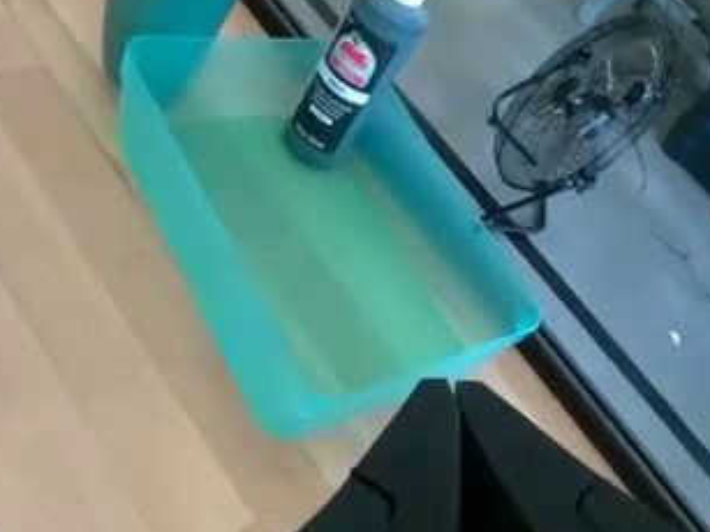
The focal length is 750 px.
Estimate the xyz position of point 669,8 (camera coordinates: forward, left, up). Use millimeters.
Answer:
(3010, -1279, 1047)

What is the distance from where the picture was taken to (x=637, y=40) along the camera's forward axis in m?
1.871

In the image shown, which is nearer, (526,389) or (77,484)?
(77,484)

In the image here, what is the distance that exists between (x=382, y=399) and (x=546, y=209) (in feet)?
6.036

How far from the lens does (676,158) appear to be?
274.1 cm

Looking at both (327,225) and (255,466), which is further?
(327,225)

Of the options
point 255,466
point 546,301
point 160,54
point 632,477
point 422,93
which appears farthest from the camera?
point 422,93

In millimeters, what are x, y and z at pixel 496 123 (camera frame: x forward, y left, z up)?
(2271, -430, 430)

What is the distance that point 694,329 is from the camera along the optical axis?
2.154m

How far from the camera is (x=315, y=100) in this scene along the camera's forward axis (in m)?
0.520

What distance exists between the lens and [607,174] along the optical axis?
2444mm

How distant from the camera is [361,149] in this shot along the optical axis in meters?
0.579

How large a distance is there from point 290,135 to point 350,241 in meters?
0.092

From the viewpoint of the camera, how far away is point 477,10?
8.947ft

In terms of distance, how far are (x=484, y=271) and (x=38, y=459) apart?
311 millimetres

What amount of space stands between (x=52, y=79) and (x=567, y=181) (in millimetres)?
1463

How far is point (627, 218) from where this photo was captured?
2.348m

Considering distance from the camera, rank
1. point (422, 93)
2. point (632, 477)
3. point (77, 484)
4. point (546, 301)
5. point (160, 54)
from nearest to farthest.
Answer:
point (77, 484) → point (160, 54) → point (632, 477) → point (546, 301) → point (422, 93)

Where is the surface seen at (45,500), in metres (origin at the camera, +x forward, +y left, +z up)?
(0.344, 0.141, -0.107)

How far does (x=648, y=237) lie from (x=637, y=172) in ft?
1.033

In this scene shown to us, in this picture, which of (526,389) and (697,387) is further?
(697,387)

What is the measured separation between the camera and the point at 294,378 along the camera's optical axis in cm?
37.3
